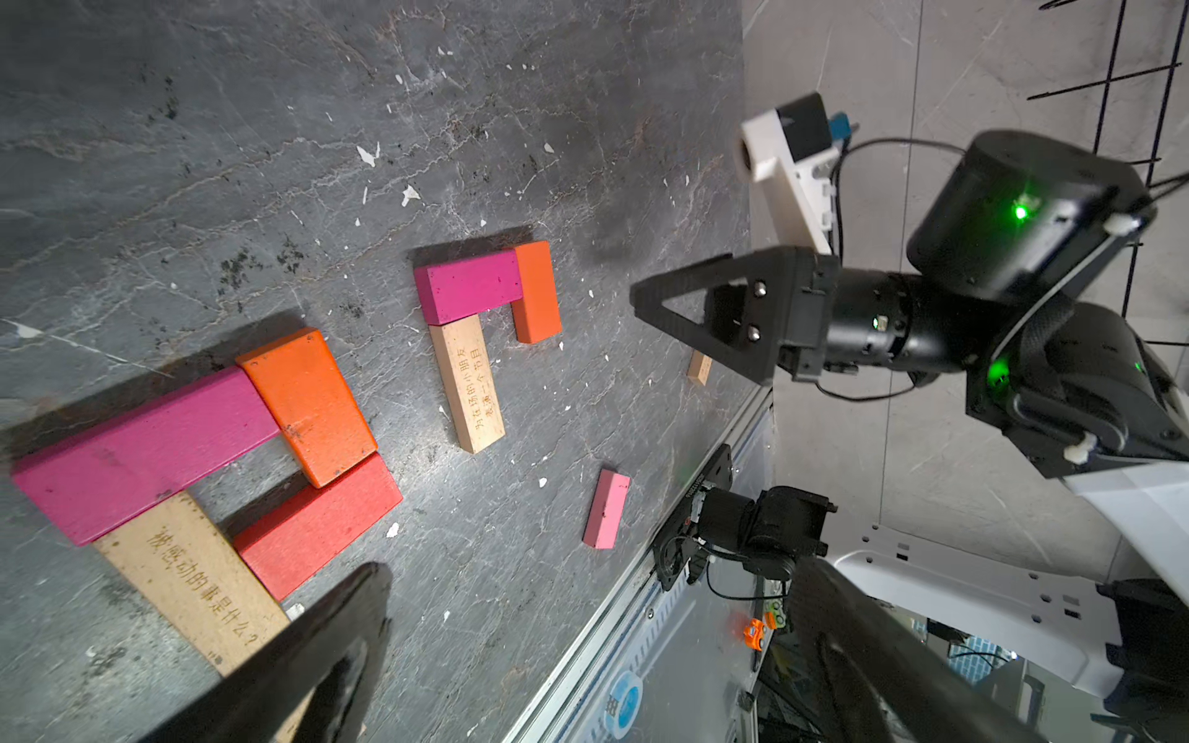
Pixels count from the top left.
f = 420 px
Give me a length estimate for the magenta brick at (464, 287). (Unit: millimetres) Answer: I make the magenta brick at (464, 287) about 60 mm.
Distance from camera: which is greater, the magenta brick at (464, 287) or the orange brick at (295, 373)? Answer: Looks like the magenta brick.
